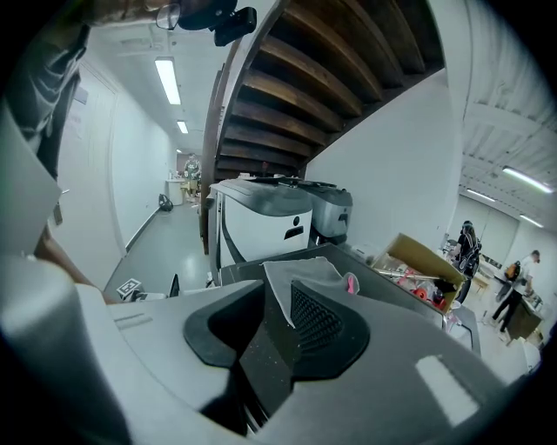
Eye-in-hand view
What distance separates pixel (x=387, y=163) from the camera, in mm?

951 millimeters

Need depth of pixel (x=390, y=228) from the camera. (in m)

0.994 meters

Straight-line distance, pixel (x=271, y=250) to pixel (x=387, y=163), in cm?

126.7 centimeters

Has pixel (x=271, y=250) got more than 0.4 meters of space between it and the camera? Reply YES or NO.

YES

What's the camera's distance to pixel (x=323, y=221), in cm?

109.8 centimeters

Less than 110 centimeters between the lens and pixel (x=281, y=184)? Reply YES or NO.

YES

